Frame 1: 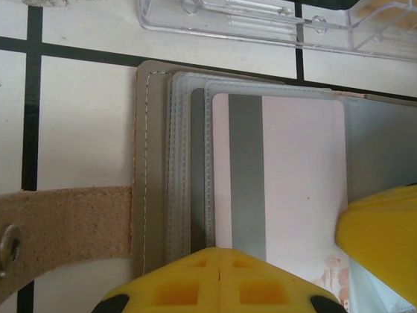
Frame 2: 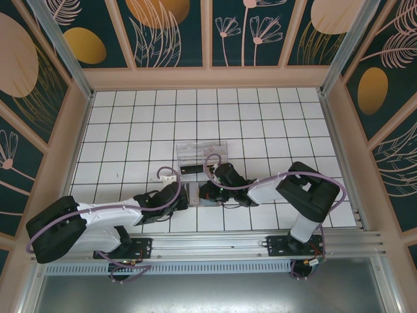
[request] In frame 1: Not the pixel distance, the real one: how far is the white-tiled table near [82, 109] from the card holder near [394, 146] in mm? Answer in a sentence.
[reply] The white-tiled table near [82, 109] and the card holder near [394, 146] sit about 132 millimeters from each other.
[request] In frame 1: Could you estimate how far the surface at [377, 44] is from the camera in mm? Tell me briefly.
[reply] The depth of the surface at [377, 44] is 146 millimeters.
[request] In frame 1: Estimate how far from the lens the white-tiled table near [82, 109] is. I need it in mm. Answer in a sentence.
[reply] Seen from the camera, the white-tiled table near [82, 109] lies at a depth of 92 millimeters.
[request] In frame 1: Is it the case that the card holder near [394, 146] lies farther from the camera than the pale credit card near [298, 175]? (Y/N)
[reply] Y
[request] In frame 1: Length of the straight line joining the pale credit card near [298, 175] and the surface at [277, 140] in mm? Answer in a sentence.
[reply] The pale credit card near [298, 175] and the surface at [277, 140] sit about 15 millimeters from each other.
